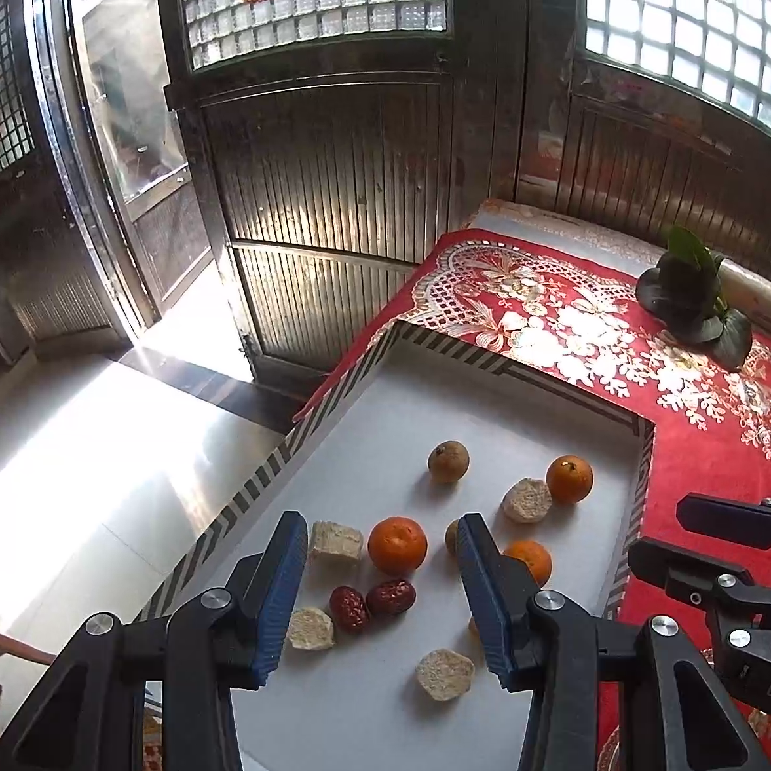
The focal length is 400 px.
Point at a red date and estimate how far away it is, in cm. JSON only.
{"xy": [390, 599], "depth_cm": 20.5}
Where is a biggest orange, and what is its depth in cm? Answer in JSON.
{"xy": [397, 545], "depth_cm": 21.5}
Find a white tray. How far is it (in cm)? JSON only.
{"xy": [342, 740], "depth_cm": 17.0}
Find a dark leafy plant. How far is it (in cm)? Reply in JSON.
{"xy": [677, 291], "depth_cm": 36.2}
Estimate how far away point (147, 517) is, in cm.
112.7
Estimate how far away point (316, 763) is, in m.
0.161
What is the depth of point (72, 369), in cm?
159.5
